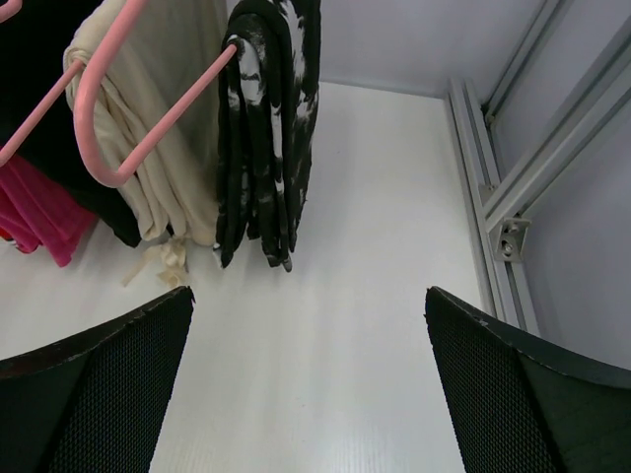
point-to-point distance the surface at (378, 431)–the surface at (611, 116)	37.4 cm
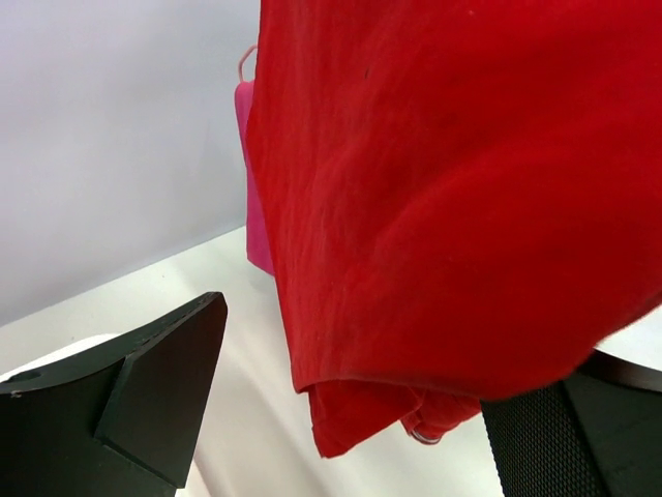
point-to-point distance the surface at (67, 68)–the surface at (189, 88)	15.1 cm
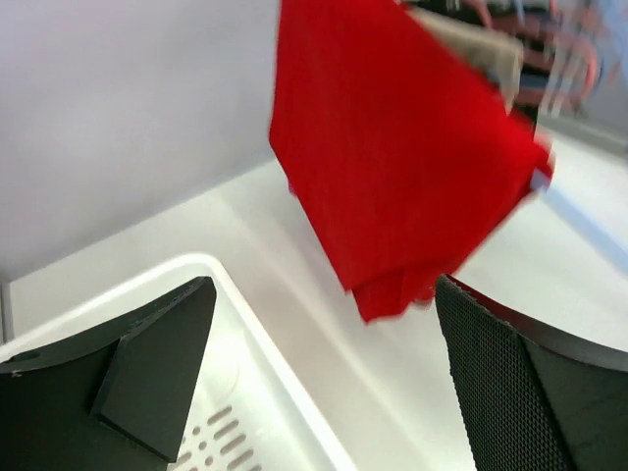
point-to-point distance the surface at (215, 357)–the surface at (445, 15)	53.5 cm
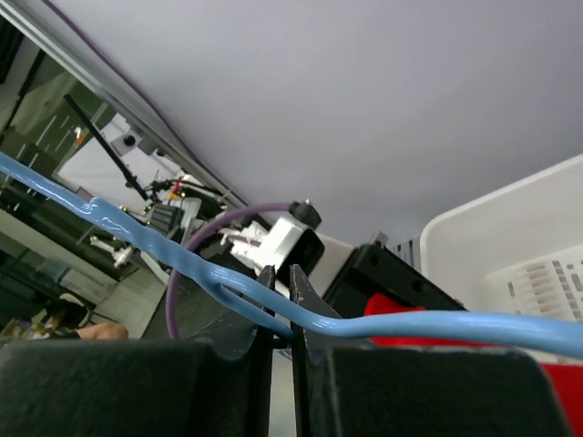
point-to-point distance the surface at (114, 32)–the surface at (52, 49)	13.6 cm
